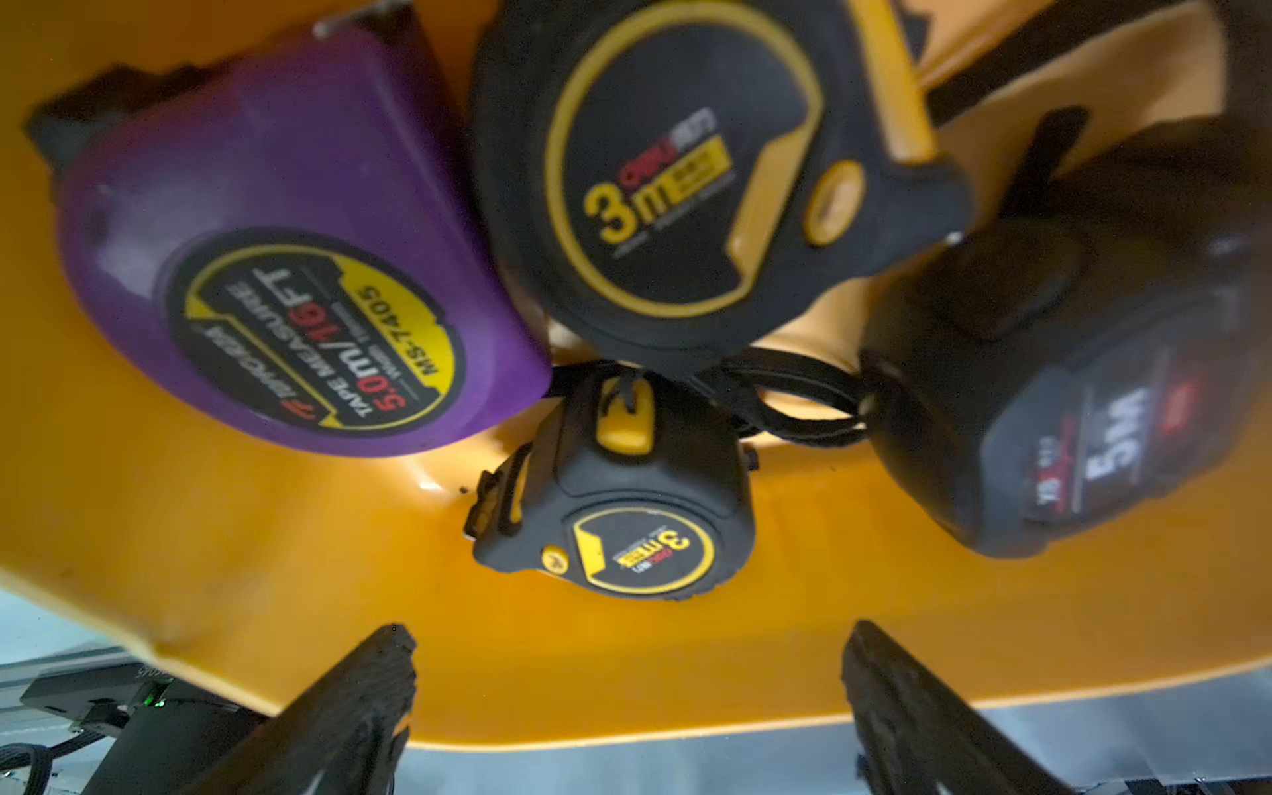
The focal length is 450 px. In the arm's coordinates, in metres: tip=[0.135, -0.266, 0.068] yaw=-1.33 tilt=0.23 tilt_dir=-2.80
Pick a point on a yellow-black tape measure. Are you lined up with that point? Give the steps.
Yellow-black tape measure: pixel (713, 167)
Going straight down, the gripper lands at: (627, 551)
Offset right in the image ≈ 0.012 m
Offset up in the image ≈ 0.083 m
Image right, in the arm's axes = (cos(yaw), sin(yaw)) = (cos(-1.33), sin(-1.33)) = (0.238, -0.971)
Image up, in the arm's axes = (-sin(yaw), cos(yaw)) = (0.971, 0.238)
Move = offset right * image right + offset up * image up = 0.012 * (0.238, -0.971) + 0.083 * (0.971, 0.238) = (0.083, 0.008) m
Goal = tip + move = (0.135, -0.266) + (0.083, 0.008) = (0.218, -0.258) m
Length of the move = sqrt(0.083^2 + 0.008^2) = 0.083 m
Lined up (within 0.02 m)? 0.083 >= 0.02, so no
